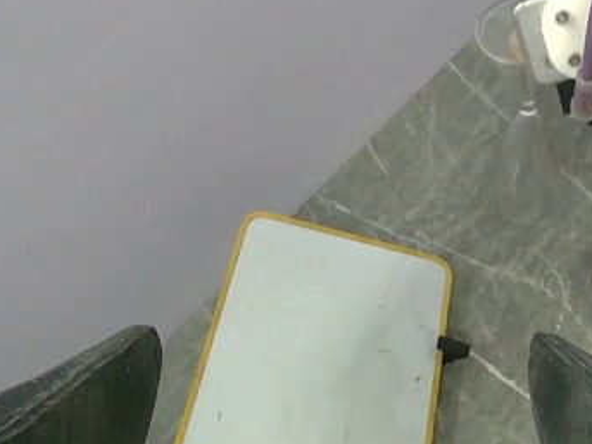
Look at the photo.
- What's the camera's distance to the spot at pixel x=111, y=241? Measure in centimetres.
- 70.7 cm
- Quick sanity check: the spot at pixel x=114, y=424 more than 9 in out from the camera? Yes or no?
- No
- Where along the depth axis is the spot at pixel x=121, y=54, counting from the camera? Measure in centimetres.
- 62.3 cm
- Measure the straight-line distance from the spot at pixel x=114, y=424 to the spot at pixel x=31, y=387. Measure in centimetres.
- 2.1 cm
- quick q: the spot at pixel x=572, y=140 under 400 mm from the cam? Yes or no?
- No
